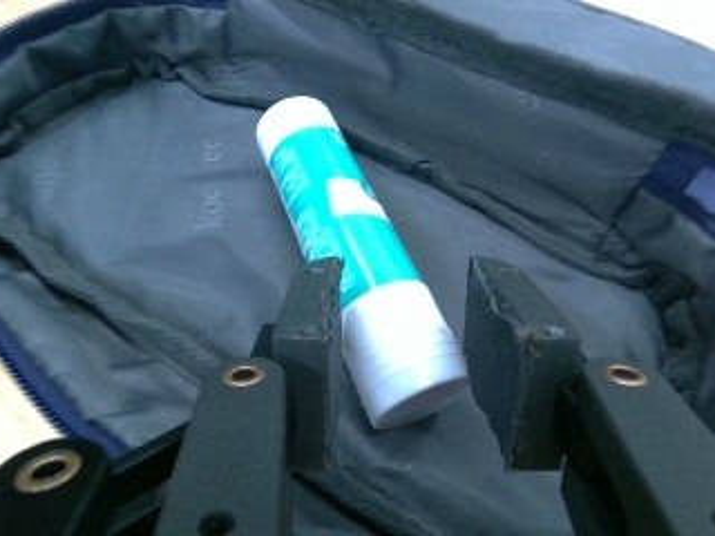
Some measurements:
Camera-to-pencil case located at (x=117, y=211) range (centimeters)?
15.0

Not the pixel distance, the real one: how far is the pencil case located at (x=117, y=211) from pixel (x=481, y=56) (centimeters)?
11.6

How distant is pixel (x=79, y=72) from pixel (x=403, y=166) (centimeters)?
11.6

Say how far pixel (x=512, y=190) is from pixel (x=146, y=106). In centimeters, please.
13.3

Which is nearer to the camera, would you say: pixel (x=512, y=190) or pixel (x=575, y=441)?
pixel (x=575, y=441)

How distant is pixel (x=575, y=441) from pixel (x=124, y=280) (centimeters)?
11.9

